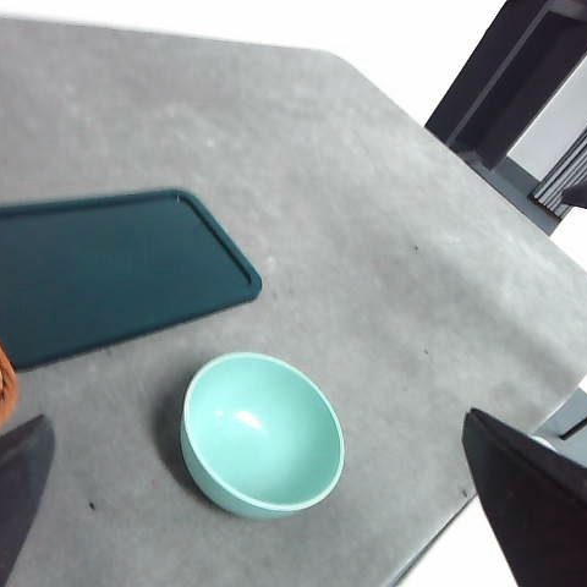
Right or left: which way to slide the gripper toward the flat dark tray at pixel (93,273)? Left.
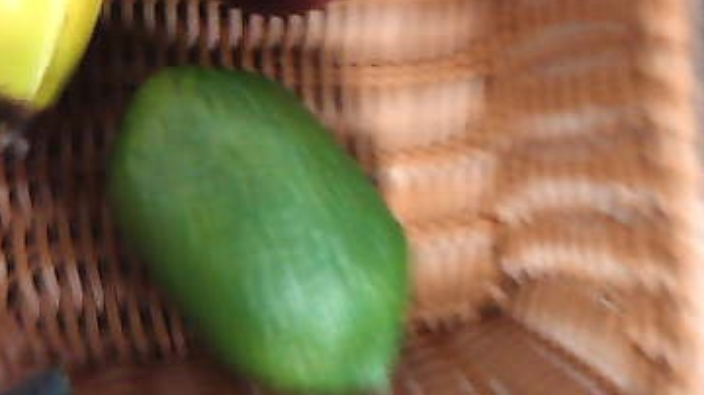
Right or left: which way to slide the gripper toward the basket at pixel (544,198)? Right.
